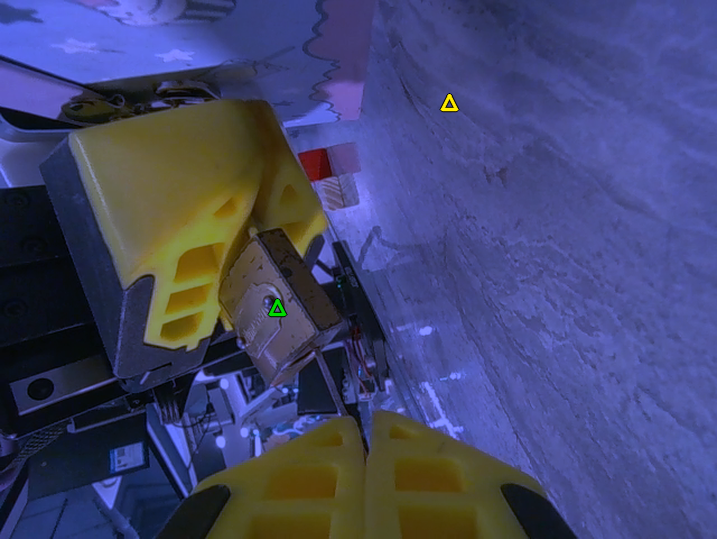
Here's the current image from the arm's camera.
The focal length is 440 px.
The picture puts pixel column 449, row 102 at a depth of 11.8 cm.
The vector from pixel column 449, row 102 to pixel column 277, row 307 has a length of 7.2 cm.
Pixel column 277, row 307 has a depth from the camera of 9.2 cm.
